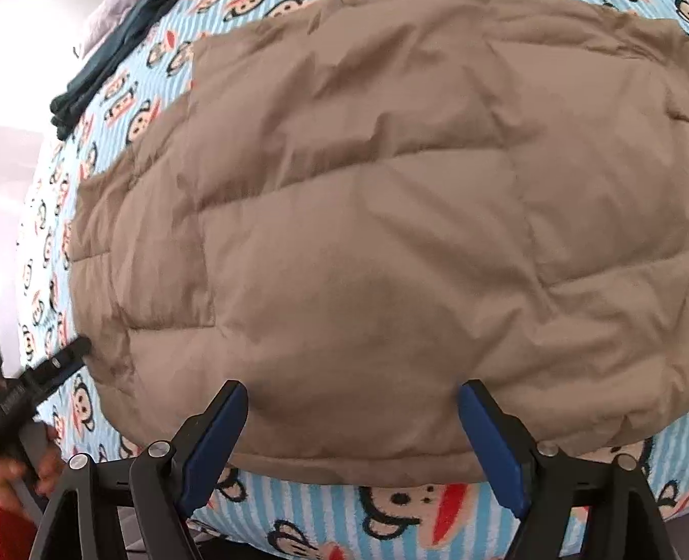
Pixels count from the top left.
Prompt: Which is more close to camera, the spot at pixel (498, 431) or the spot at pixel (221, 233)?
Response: spot at pixel (498, 431)

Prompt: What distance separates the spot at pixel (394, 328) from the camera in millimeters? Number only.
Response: 111

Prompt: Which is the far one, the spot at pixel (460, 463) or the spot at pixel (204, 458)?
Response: spot at pixel (460, 463)

